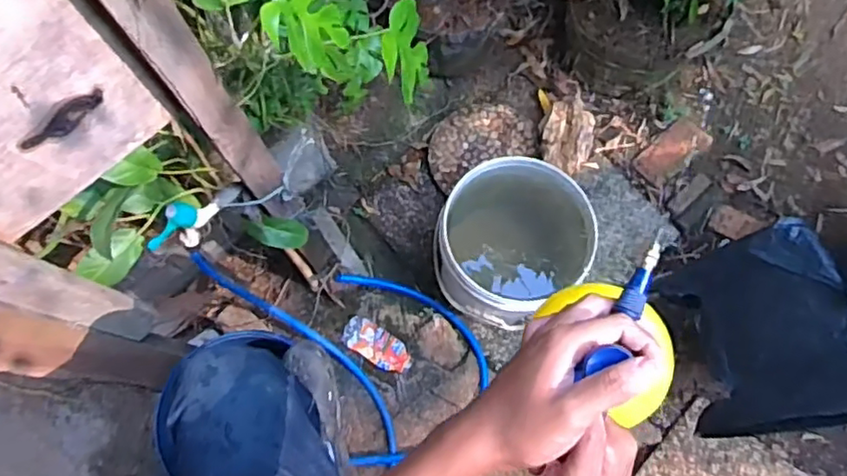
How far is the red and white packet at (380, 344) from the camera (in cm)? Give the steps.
Edge pixels: (345, 325), (410, 366)
Physical span ≈ 18.0 cm
Span in the image = √((410 − 345)² + (366 − 325)²) = 77 px
Focal length ≈ 630 px
Distance = focal length × physical span ÷ span in the image = 630 × 18.0 ÷ 77 = 147.3 cm
